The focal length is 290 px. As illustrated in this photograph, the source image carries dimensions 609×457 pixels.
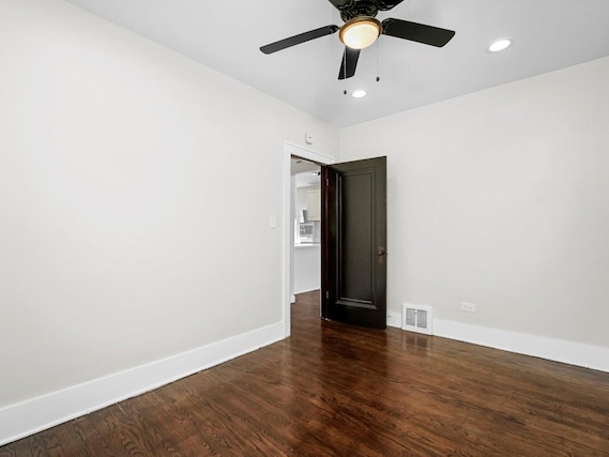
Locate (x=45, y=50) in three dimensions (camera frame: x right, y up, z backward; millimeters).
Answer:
(-1645, 1126, -1765)

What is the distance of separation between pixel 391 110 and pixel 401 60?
116 cm

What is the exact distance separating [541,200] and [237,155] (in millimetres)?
3046

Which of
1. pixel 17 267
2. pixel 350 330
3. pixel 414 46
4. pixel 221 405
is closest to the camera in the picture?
pixel 17 267

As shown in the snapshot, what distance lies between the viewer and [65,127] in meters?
1.84

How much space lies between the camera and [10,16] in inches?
64.6

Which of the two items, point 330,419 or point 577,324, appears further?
point 577,324

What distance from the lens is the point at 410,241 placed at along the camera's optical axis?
3776 millimetres

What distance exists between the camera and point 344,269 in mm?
4034

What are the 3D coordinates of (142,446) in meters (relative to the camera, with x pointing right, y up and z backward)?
(-0.92, -1.24, -1.61)

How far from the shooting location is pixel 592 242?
2.76 m

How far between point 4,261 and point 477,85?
14.0ft

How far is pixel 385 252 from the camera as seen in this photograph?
370 centimetres

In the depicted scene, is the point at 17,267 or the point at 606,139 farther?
the point at 606,139

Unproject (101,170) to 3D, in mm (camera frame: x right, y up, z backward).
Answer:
(-1450, 410, -1999)

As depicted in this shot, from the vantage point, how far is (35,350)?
67.5 inches

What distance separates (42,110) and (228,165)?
1414 millimetres

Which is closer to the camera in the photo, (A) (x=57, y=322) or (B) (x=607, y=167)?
(A) (x=57, y=322)

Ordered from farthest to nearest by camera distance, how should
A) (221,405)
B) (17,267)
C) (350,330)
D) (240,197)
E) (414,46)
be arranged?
(350,330) > (240,197) > (414,46) > (221,405) > (17,267)

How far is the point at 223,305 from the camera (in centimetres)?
277

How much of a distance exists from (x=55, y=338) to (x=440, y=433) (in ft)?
8.09

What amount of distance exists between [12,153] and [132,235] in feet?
2.73

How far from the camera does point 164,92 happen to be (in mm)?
2351
